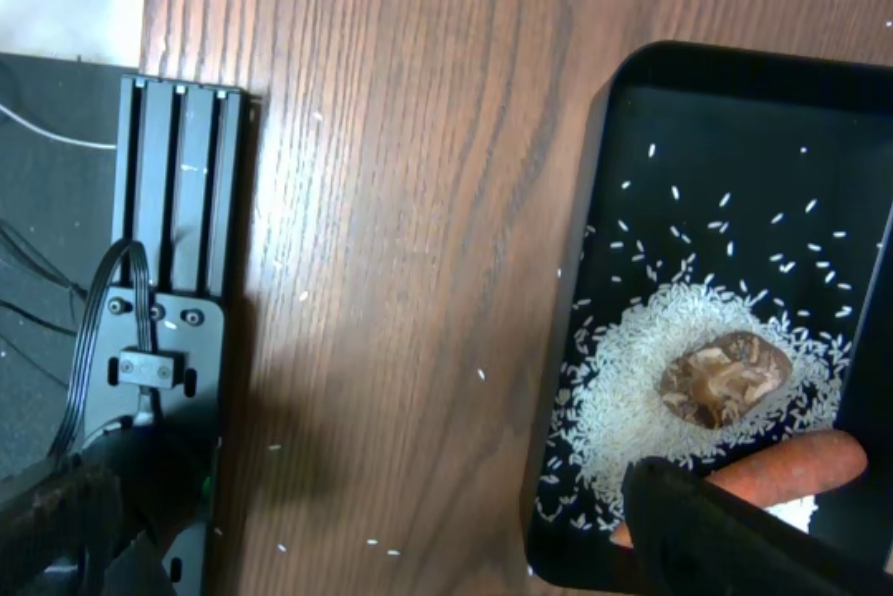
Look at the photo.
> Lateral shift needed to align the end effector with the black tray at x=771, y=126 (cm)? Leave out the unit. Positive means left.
-20.4
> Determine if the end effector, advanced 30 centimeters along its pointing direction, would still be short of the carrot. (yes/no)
no
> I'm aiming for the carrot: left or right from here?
right
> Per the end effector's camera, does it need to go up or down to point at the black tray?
up
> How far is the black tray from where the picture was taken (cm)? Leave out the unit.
27.1
